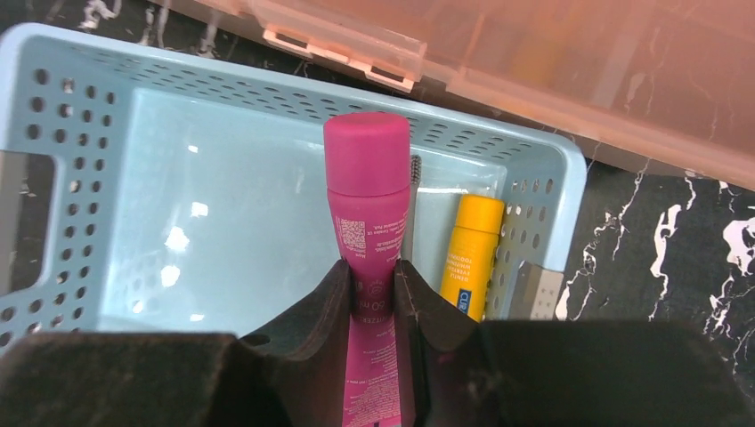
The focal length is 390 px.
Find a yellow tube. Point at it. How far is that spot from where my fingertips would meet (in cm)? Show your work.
Where the fingertips would meet: at (357, 263), depth ~ 14.9 cm
Yellow tube: at (475, 231), depth ~ 24.2 cm
Ahead = object depth - fingertip depth = 24.2 - 14.9 = 9.3 cm
Right of the fingertips ~ 6.9 cm
Down from the fingertips ~ -0.9 cm
Total distance = sqrt(ahead**2 + right**2 + down**2) = sqrt(9.3**2 + 6.9**2 + (-0.9)**2) = 11.6 cm
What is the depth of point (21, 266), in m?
0.219
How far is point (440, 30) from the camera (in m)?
0.136
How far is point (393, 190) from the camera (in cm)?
12.4
